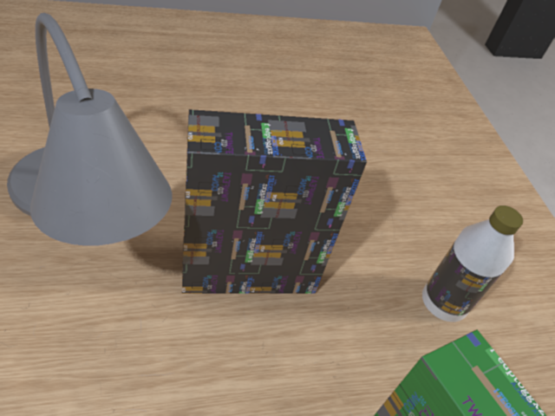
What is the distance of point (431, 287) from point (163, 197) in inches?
14.11

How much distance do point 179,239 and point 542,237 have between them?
521 mm

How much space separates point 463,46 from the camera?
95.49 inches

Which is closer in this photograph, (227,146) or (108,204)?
(108,204)

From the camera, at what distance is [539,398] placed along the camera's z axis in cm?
57.1

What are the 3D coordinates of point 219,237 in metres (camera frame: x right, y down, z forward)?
(-0.058, 0.029, 0.515)

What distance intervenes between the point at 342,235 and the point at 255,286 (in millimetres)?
157

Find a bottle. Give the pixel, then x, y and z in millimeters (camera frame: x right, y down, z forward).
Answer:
[473, 265], at (209, 62, 546)

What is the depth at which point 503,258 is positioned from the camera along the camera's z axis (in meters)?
0.536

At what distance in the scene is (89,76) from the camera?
827 millimetres

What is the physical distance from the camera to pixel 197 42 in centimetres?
94.7

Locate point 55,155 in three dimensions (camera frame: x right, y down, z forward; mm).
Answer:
(-159, -38, 365)

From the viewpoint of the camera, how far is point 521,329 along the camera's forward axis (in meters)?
0.630

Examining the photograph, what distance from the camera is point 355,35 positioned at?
1059 millimetres

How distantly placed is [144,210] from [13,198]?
1.034 ft

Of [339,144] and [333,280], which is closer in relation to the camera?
[339,144]

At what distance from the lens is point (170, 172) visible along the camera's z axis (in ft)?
2.337

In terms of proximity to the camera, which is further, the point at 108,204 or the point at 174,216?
the point at 174,216
